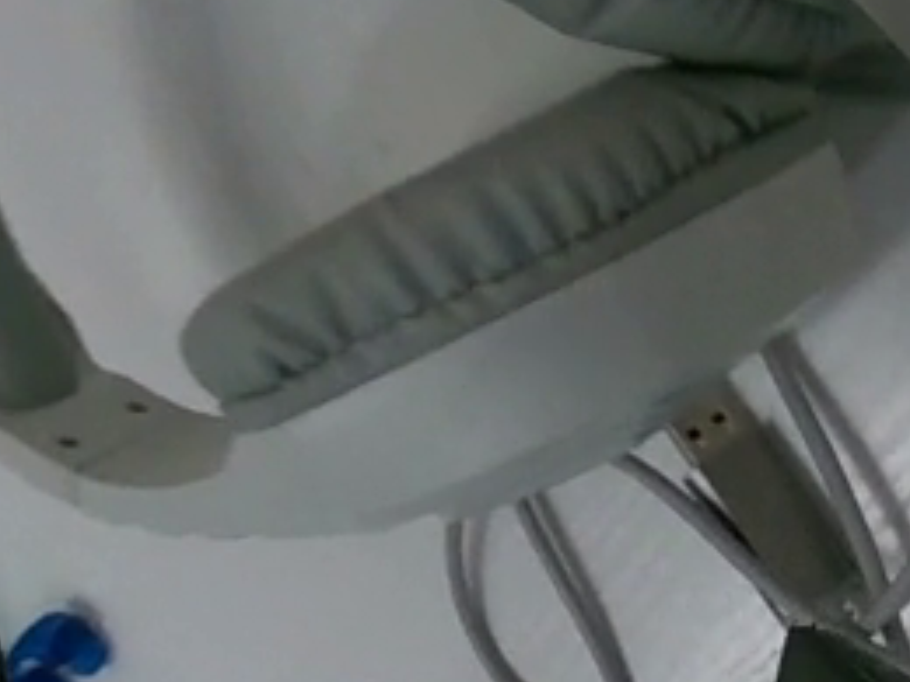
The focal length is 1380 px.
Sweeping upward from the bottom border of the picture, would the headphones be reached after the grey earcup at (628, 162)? no
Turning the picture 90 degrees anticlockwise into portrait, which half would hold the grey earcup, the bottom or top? top
